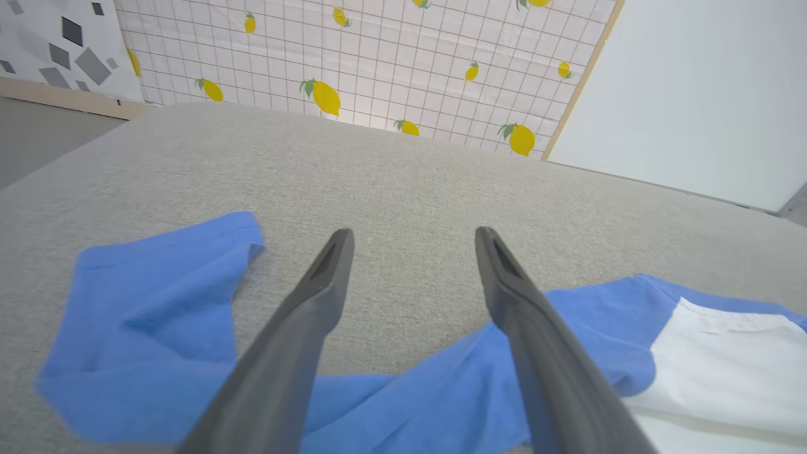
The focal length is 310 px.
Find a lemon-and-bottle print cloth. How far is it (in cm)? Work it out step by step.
Position in the image: (455, 71)
Opposite edges: (140, 78), (580, 78)
Size in pixels = 580 - 140 = 440 px
Real size ≈ 123.2 cm
Depth = focal length · real size / size in pixels = 310 · 123.2 / 440 = 86.8 cm
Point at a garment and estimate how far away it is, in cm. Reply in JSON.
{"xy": [141, 360], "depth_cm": 13.6}
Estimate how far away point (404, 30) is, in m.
0.761
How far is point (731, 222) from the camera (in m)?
0.388
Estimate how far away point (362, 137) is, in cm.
37.6
